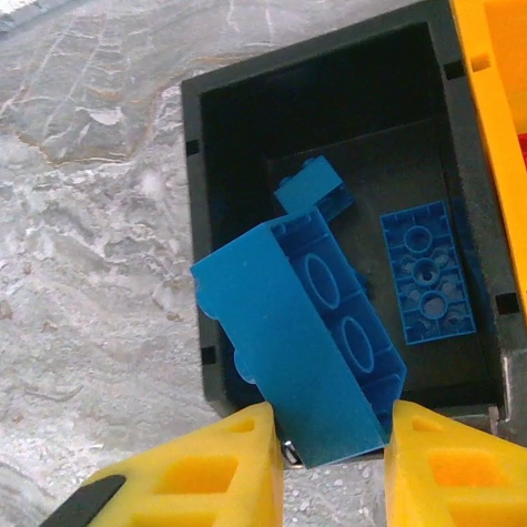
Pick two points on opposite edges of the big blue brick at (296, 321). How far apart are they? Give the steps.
Actual size ≈ 4.9 cm
Endpoints: (245, 234), (371, 450)
Size in the image = √((371 - 245)² + (450 - 234)²) = 250 px
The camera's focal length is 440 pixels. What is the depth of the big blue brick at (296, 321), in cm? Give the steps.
Distance from the camera = focal length × actual size / size in the image = 440 × 4.9 / 250 = 8.6 cm
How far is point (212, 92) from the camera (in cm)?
19.3
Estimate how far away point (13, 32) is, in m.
0.350
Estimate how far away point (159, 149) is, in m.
0.291
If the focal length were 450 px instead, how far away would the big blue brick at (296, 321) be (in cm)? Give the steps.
Distance from the camera = focal length × actual size / size in the image = 450 × 4.9 / 250 = 8.8 cm
